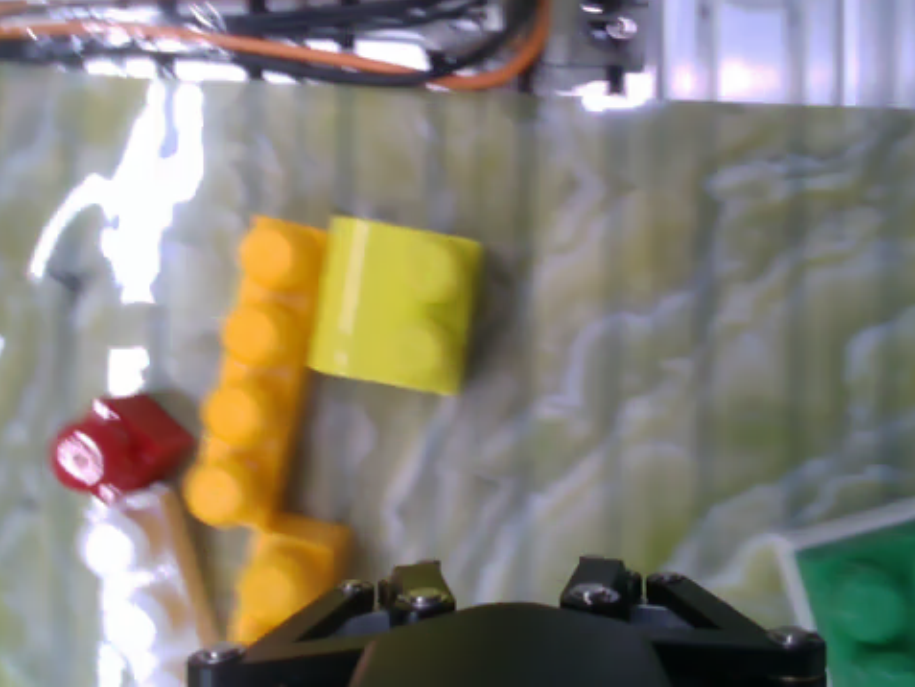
Along the camera's viewing axis, the yellow block at pixel column 399, row 283 is 0.33 metres out.
A gripper closing on the yellow block at pixel column 399, row 283 needs an opening of about 0.06 metres.
